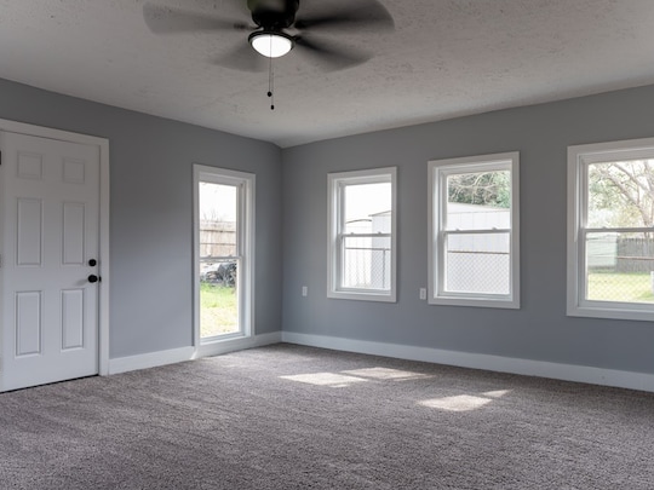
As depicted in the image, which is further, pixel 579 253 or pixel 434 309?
pixel 434 309

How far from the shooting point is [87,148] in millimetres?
4735

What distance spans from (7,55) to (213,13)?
1706 millimetres

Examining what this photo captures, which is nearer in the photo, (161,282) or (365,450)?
(365,450)

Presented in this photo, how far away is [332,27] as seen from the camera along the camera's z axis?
10.4 feet

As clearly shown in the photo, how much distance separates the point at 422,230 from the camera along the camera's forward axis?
548cm

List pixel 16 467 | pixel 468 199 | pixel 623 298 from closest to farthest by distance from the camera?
pixel 16 467 < pixel 623 298 < pixel 468 199

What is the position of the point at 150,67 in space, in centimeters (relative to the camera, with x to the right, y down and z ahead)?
(-132, -133, 393)

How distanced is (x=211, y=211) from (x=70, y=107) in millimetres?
1806

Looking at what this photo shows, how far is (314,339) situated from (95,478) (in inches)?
151

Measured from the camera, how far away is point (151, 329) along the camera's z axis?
5.22 m

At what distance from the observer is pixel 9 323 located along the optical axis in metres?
4.22

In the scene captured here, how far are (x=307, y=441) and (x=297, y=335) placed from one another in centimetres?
336

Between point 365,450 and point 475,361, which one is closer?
point 365,450

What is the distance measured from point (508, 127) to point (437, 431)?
3.00m

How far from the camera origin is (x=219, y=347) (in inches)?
231

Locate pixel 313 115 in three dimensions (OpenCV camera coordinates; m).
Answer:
(-0.14, -1.31, 5.26)

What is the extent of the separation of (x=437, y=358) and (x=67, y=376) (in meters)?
3.49

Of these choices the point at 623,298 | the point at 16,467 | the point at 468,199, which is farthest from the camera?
the point at 468,199

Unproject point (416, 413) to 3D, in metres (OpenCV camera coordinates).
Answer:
(0.63, 1.20, 3.68)

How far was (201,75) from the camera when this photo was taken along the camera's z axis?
412 cm

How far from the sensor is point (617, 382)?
4.31m

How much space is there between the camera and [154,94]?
4.61m
